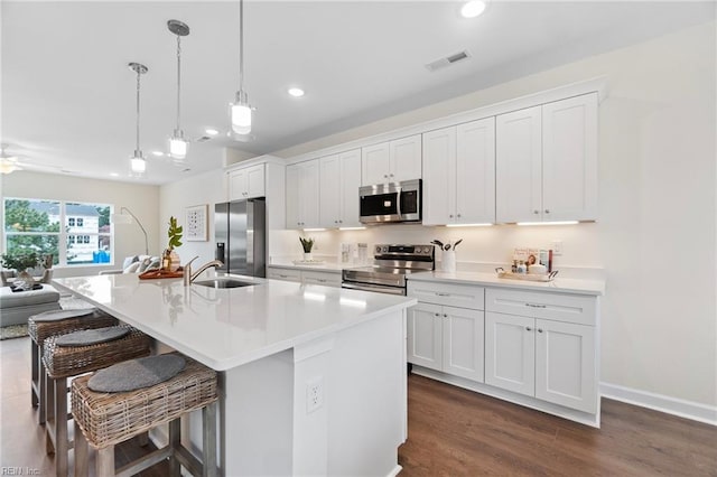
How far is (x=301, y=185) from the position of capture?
14.6 ft

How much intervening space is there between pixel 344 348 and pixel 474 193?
2110 mm

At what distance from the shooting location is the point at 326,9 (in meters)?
2.09

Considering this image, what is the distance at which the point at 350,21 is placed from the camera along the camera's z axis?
7.26 feet

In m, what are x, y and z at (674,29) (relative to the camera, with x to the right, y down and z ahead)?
(2.29, -1.51, 2.28)

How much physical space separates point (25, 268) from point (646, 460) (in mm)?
8100

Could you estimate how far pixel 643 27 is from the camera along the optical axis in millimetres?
2271

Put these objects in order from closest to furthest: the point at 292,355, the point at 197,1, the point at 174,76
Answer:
1. the point at 292,355
2. the point at 197,1
3. the point at 174,76

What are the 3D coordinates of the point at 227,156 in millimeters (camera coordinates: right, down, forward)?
(-2169, -1368, 5238)

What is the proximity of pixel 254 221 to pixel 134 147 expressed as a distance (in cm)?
259

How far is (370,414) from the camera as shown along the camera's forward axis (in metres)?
1.50

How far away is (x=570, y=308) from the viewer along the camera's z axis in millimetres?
2150

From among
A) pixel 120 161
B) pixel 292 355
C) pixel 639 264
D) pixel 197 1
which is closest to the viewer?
pixel 292 355

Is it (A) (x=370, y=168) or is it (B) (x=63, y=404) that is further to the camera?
(A) (x=370, y=168)

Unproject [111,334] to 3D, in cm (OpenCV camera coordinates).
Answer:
(-136, 53, 173)

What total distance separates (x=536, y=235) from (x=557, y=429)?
1512 mm

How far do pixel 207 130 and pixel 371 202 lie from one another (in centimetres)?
257

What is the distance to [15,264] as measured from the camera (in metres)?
5.34

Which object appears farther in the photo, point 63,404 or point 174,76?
point 174,76

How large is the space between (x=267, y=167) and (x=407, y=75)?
237 cm

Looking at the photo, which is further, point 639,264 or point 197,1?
point 639,264

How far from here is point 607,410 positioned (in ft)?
7.61

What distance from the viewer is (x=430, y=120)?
3375mm
